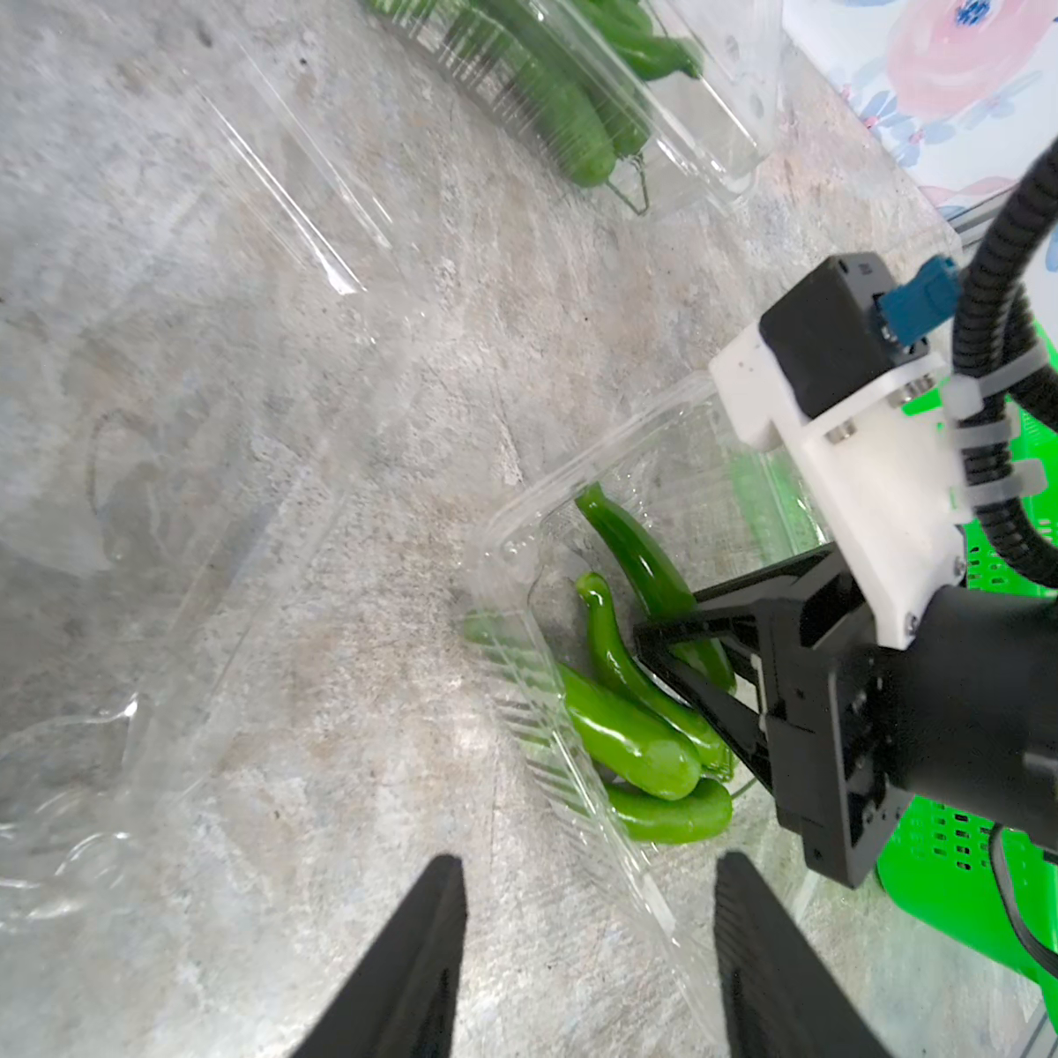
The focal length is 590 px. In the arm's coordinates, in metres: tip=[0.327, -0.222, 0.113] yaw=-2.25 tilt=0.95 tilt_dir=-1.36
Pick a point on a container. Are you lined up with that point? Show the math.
Container: at (637, 156)
Spot straight below the gripper: (363, 788)
Error right in the picture ≈ 0.084 m
Error up in the picture ≈ 0.226 m
Picture right, in the arm's axes = (cos(yaw), sin(yaw)) = (cos(-2.25), sin(-2.25)) = (-0.628, -0.778)
Picture up, in the arm's axes = (-sin(yaw), cos(yaw)) = (0.778, -0.628)
Move = error right · picture right + error up · picture up = 0.084 · (-0.628, -0.778) + 0.226 · (0.778, -0.628) = (0.123, -0.207) m
New position = tip + move = (0.327, -0.222) + (0.123, -0.207) = (0.450, -0.429) m
Distance to move = √(0.123² + (-0.207)²) = 0.241 m
Lined up (within 0.02 m)? 0.241 ≥ 0.02, so no
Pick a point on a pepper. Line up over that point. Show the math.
Pepper: at (684, 821)
Spot straight below the gripper: (363, 788)
Error right in the picture ≈ 0.110 m
Error up in the picture ≈ -0.020 m
Picture right, in the arm's axes = (cos(yaw), sin(yaw)) = (cos(-2.25), sin(-2.25)) = (-0.628, -0.778)
Picture up, in the arm's axes = (-sin(yaw), cos(yaw)) = (0.778, -0.628)
Move = error right · picture right + error up · picture up = 0.110 · (-0.628, -0.778) + (-0.020) · (0.778, -0.628) = (-0.085, -0.073) m
New position = tip + move = (0.327, -0.222) + (-0.085, -0.073) = (0.242, -0.295) m
Distance to move = √((-0.085)² + (-0.073)²) = 0.112 m
Lined up before moving (within 0.02 m)? 0.112 ≥ 0.02, so no
